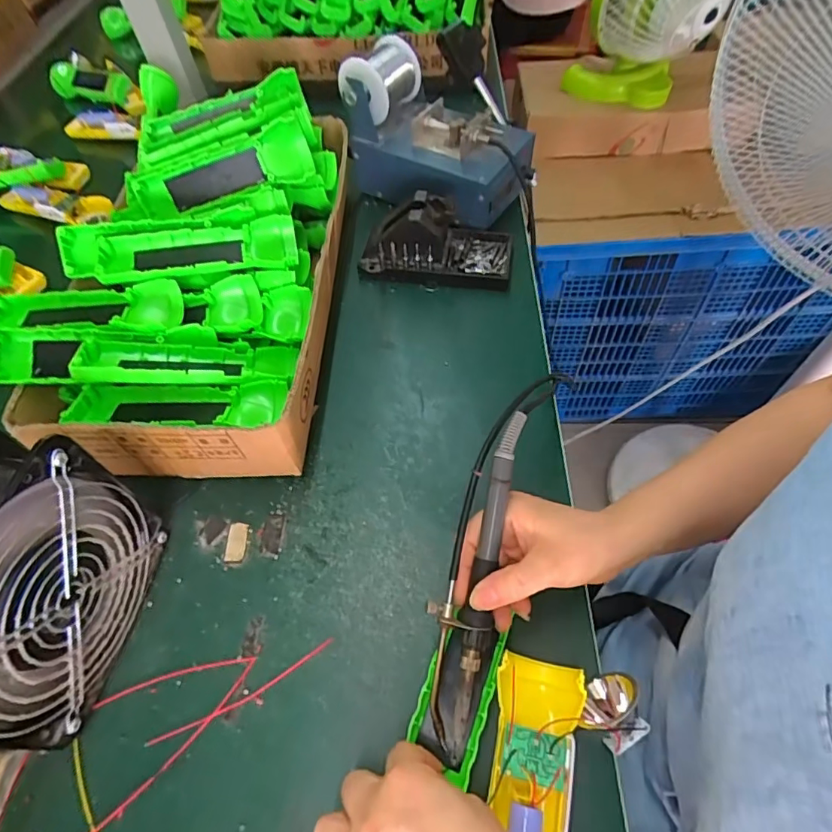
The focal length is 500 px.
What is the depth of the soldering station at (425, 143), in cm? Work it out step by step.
Endpoints: (338, 69), (516, 198)
Real size ≈ 25.0 cm
Size in the image = √((516 − 338)² + (198 − 69)²) = 220 px
Distance = focal length × real size ÷ size in the image = 500 × 25.0 ÷ 220 = 56.8 cm
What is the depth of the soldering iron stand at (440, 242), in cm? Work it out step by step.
Endpoints: (370, 235), (512, 252)
Real size ≈ 15.1 cm
Size in the image = √((512 − 370)² + (252 − 235)²) = 143 px
Distance = focal length × real size ÷ size in the image = 500 × 15.1 ÷ 143 = 52.8 cm
